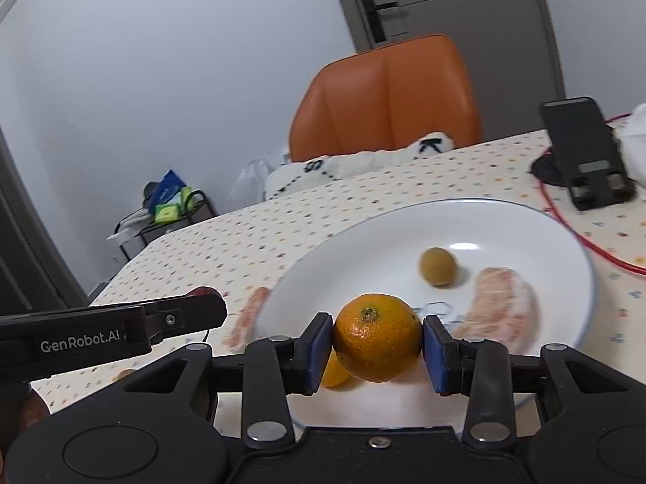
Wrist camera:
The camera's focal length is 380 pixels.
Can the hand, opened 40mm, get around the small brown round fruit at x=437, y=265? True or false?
True.
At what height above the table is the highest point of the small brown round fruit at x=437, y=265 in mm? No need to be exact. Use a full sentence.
The top of the small brown round fruit at x=437, y=265 is 30mm above the table.
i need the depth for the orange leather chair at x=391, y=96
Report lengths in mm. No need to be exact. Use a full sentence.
The depth at the orange leather chair at x=391, y=96 is 798mm.
